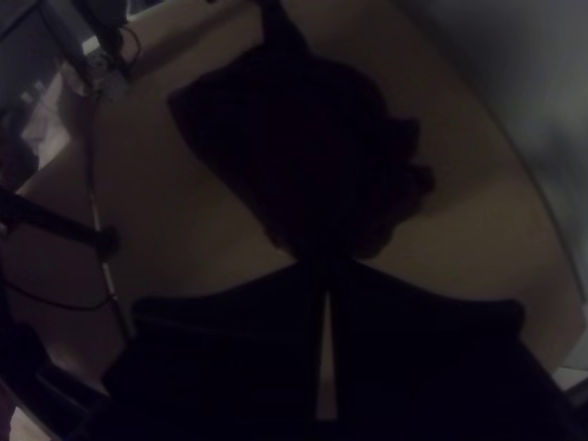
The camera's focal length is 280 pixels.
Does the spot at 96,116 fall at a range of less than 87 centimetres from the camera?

yes

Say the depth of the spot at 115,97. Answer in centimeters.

46.7 centimetres from the camera.

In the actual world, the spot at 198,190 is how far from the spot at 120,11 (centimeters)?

Best guess: 69.2 centimetres.

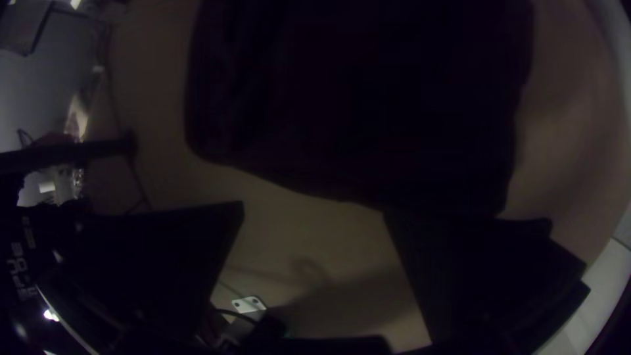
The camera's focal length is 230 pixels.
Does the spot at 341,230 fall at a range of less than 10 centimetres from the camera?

no

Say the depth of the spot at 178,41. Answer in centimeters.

23.9 centimetres from the camera.

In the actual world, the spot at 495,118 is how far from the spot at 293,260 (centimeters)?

Best guess: 24.3 centimetres.

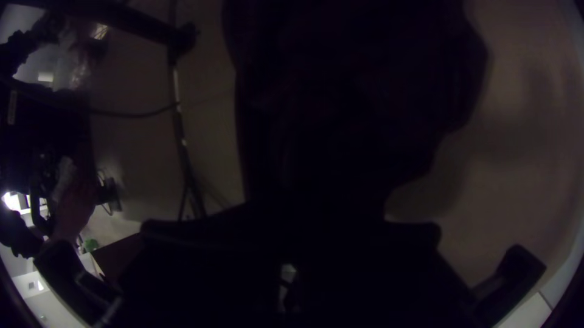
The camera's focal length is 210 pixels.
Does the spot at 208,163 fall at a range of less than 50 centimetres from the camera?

yes

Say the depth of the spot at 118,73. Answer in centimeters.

30.0 centimetres from the camera.

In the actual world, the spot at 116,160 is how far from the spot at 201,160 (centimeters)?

Best guess: 25.5 centimetres.

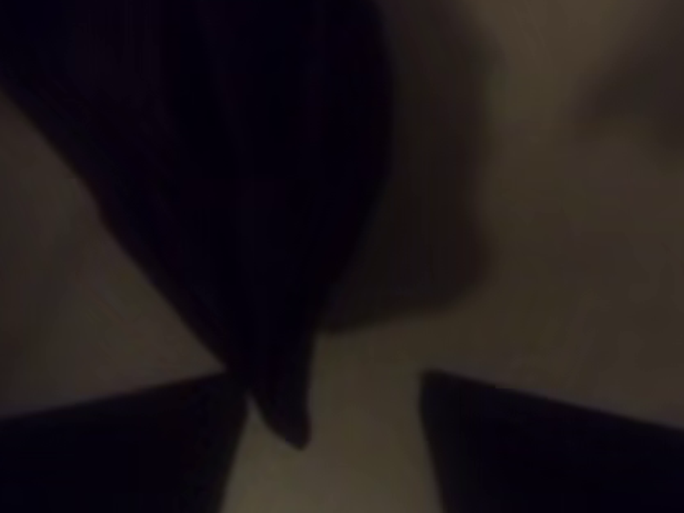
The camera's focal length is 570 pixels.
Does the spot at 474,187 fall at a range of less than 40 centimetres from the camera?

yes

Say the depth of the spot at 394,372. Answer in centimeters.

20.5 centimetres from the camera.

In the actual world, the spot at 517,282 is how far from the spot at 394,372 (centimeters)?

Best guess: 5.6 centimetres.

